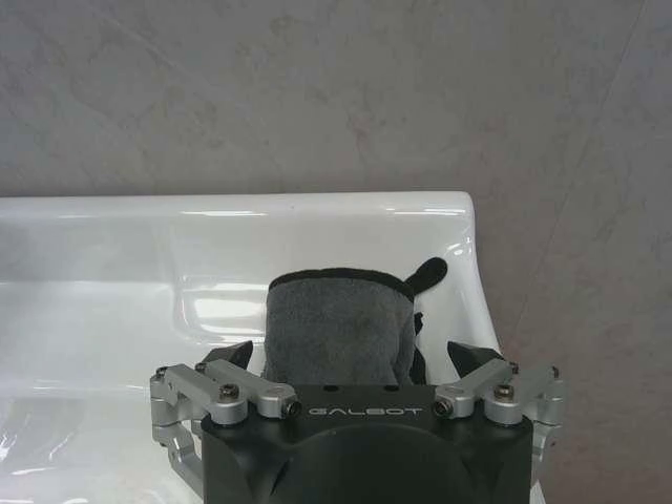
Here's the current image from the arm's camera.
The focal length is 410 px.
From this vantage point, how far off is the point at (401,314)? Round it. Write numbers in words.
nine inches

